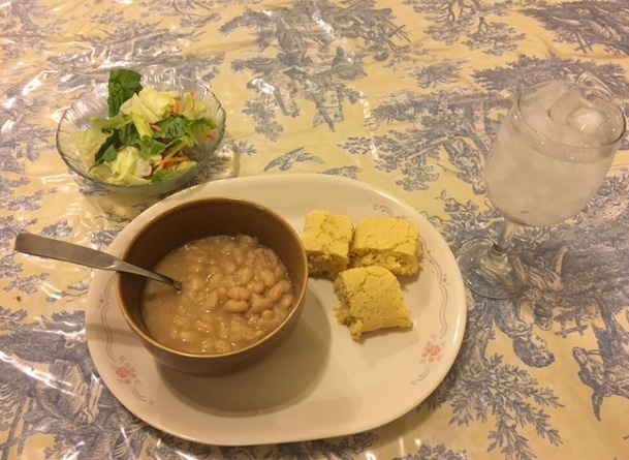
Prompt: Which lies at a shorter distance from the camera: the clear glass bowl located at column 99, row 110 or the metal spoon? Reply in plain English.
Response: The clear glass bowl located at column 99, row 110 and the metal spoon differ in depth, and the closer of them is the metal spoon.

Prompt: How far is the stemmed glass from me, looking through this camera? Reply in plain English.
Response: Measured from the camera, the stemmed glass is 546 mm away.

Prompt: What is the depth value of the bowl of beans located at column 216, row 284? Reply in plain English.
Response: The bowl of beans located at column 216, row 284 is at a depth of 574 mm.

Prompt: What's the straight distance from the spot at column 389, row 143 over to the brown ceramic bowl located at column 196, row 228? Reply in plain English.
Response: Going straight from the spot at column 389, row 143 to the brown ceramic bowl located at column 196, row 228 covers 214 mm.

